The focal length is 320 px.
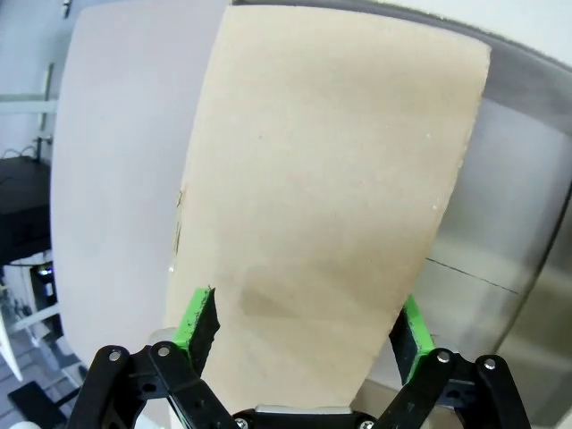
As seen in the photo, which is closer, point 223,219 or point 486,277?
point 223,219

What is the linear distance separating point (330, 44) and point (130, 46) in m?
0.28

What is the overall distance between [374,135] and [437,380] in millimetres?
86

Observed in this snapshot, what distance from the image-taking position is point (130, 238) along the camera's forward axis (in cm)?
34.0

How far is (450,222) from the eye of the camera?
0.21 meters

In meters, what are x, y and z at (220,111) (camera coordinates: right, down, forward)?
(-0.030, -0.049, 0.140)

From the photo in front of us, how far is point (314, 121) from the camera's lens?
0.12m

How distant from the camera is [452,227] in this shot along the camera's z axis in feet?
0.68

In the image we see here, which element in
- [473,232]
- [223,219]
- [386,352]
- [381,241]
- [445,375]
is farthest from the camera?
[386,352]

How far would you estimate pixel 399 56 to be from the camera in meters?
0.10

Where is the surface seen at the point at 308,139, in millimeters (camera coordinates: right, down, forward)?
(9, -31, 125)

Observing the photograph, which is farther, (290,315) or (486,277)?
(486,277)

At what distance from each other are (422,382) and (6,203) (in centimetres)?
162.4

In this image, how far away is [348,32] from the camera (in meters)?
0.11

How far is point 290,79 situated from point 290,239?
2.60 inches

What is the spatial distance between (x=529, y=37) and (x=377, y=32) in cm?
15.8

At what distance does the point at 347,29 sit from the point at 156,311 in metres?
0.35

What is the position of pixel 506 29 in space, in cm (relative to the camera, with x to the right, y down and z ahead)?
(15.5, -13.4, 16.2)

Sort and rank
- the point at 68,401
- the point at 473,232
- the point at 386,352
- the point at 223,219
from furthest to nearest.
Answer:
the point at 68,401 > the point at 386,352 > the point at 473,232 > the point at 223,219

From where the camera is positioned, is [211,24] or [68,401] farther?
[68,401]

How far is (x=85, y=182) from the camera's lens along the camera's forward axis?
36.3cm

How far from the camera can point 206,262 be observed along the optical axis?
0.16 metres

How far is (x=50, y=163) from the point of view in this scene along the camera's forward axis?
173.3 cm
